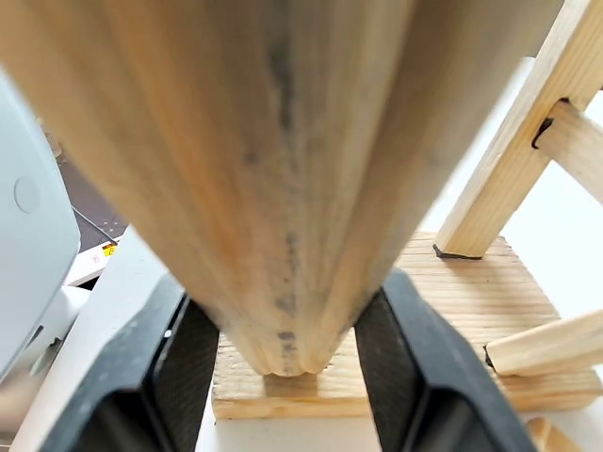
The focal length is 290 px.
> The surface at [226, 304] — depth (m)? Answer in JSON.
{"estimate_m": 0.068}
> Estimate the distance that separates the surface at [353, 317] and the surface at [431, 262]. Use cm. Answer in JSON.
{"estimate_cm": 17.4}
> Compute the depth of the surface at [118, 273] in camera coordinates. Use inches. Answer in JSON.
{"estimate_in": 9.5}
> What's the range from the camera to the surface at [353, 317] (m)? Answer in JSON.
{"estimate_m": 0.080}
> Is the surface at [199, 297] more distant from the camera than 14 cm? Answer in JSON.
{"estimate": false}
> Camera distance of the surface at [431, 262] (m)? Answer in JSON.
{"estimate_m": 0.227}
